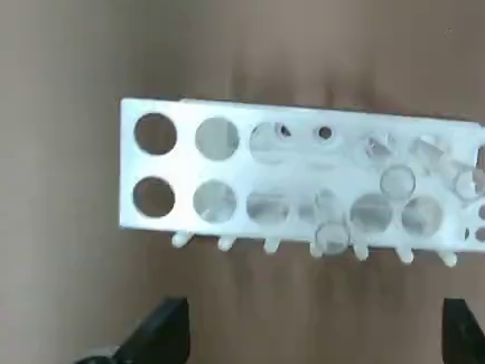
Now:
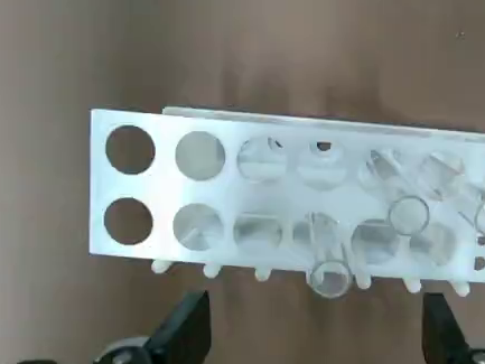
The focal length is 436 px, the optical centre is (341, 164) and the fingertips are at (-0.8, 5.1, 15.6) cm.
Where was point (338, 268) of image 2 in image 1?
[339, 230]
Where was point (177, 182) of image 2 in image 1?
[196, 161]
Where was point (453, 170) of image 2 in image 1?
[440, 151]
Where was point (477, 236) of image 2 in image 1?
[462, 208]
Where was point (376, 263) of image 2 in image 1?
[373, 233]
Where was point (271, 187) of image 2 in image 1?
[279, 167]
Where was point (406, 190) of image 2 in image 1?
[395, 163]
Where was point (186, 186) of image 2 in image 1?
[204, 166]
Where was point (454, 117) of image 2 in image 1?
[444, 107]
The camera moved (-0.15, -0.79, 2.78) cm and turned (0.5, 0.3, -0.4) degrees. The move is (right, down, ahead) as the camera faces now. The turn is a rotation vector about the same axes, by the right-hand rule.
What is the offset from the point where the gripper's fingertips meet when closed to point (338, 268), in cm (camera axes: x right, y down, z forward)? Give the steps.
In image 1: (339, 230)
Lens distortion: small
Without the rotation = (339, 230) rotated by (-0.5, -0.3, 0.4) degrees = (336, 234)
Shift in y = 234 − 268 = -34 px
Pixels from centre = 234 − 164 = 70 px
Depth = (focal length × move down − pixels from centre × move ahead) / shift = (436 × (-0.79) − 70 × 2.78) / (-34) = (-344.44 − 194.6) / (-34) = -539.04 / (-34) = 15.9 cm
Right of the camera = (x − centre x) × depth / focal length = (338 − 341) × 15.9 / 436 = -0.1 cm
Down from the camera = (y − centre y) × depth / focal length = (268 − 164) × 15.9 / 436 = 3.8 cm
Offset = (right, down, depth) − fingertips = (-0.1, 3.8, 15.9) − (-0.8, 5.1, 15.6) = (0.7, -1.3, 0.3) cm
Between the fingers? maybe
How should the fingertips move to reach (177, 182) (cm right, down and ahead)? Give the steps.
In image 1: (196, 161)
Lens distortion: small
Without the rotation = (196, 161) rotated by (-0.5, -0.3, 0.4) degrees = (193, 164)
Shift in y = 164 − 182 = -18 px
Pixels from centre = 164 − 164 = 0 px
Depth = (focal length × move down − pixels from centre × move ahead) / shift = (436 × (-0.79) − 0 × 2.78) / (-18) = (-344.44 − 0) / (-18) = -344.44 / (-18) = 19.1 cm
Right of the camera = (x − centre x) × depth / focal length = (177 − 341) × 19.1 / 436 = -7.2 cm
Down from the camera = (y − centre y) × depth / focal length = (182 − 164) × 19.1 / 436 = 0.8 cm
Offset = (right, down, depth) − fingertips = (-7.2, 0.8, 19.1) − (-0.8, 5.1, 15.6) = (-6.4, -4.3, 3.5) cm
Between the fingers? no
